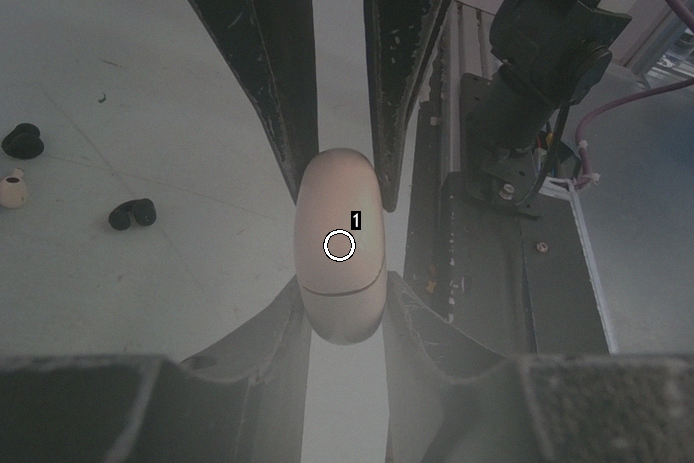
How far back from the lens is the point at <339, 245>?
Estimated at 9.9 centimetres.
